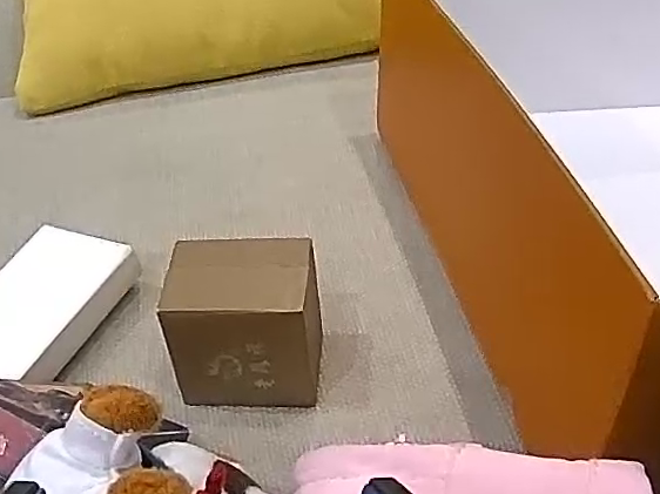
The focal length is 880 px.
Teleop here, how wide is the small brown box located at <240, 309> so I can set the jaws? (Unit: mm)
about 68 mm
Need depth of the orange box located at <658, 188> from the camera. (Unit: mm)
about 495 mm
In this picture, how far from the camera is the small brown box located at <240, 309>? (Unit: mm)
about 370 mm
